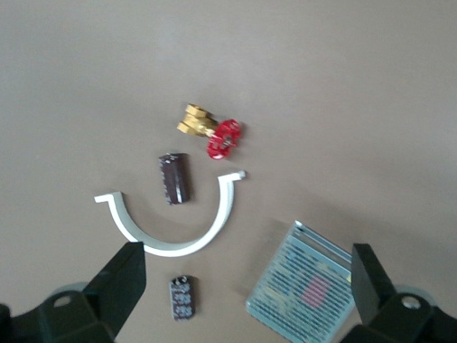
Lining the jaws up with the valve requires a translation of 7.7 cm to the left and 4.7 cm up.
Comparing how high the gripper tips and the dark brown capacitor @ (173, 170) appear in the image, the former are lower.
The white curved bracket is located 34.4 cm from the end effector's fingertips.
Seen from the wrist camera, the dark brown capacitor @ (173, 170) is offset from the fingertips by 10.9 cm to the left.
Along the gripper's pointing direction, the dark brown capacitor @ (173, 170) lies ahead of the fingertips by 26.6 cm.
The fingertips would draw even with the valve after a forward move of 26.4 cm.
